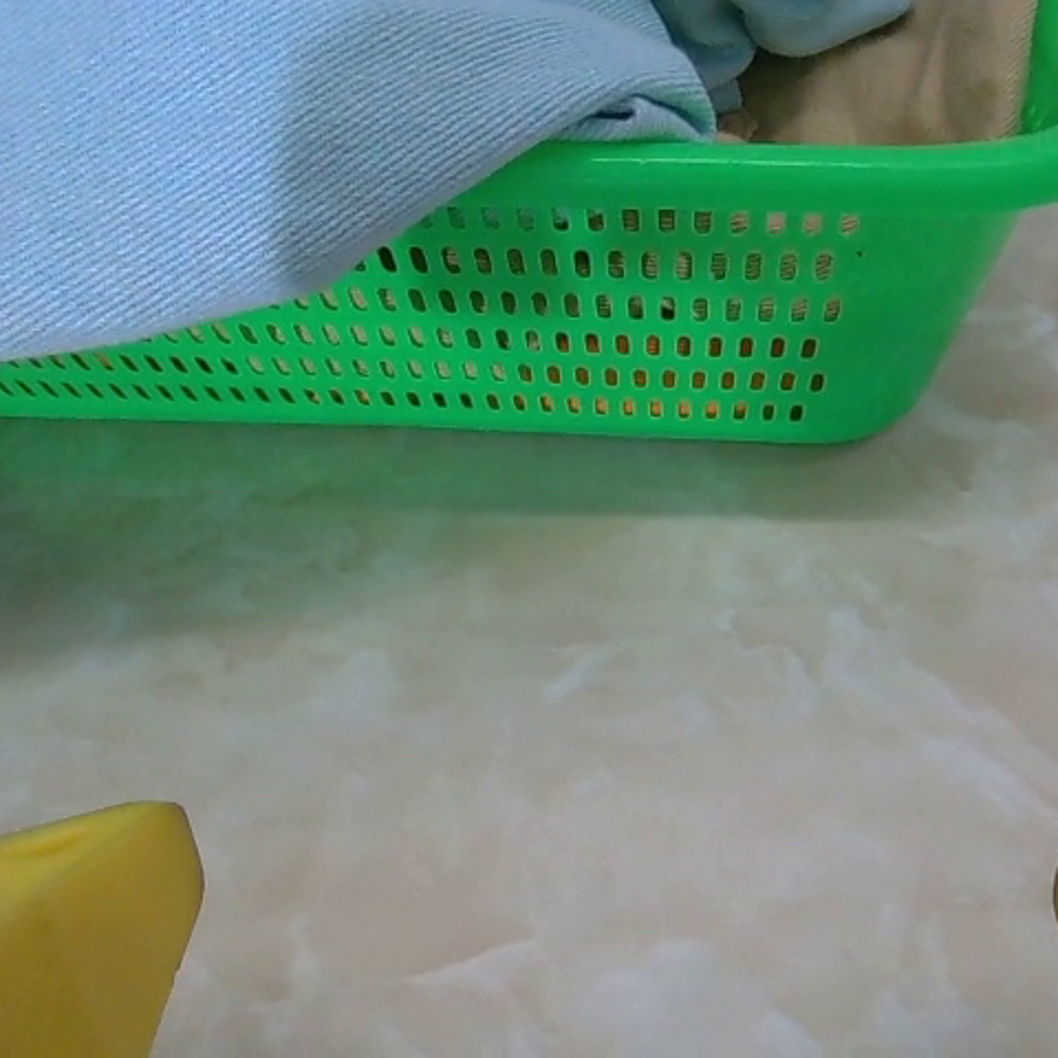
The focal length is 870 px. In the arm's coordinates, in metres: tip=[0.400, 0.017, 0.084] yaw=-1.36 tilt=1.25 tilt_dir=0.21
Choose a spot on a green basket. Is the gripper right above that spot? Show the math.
Green basket: at (655, 333)
Going straight down, the gripper lands at: (628, 1046)
Offset right in the picture ≈ 0.007 m
Offset up in the picture ≈ 0.134 m
Picture right, in the arm's axes = (cos(yaw), sin(yaw)) = (cos(-1.36), sin(-1.36)) = (0.209, -0.978)
Picture up, in the arm's axes = (-sin(yaw), cos(yaw)) = (0.978, 0.209)
Move = offset right × picture right + offset up × picture up = 0.007 × (0.209, -0.978) + 0.134 × (0.978, 0.209) = (0.133, 0.021) m
Goal = tip + move = (0.400, 0.017) + (0.133, 0.021) = (0.533, 0.038) m
Length of the move = √(0.133² + 0.021²) = 0.135 m
Lined up (within 0.02 m)? 0.135 ≥ 0.02, so no
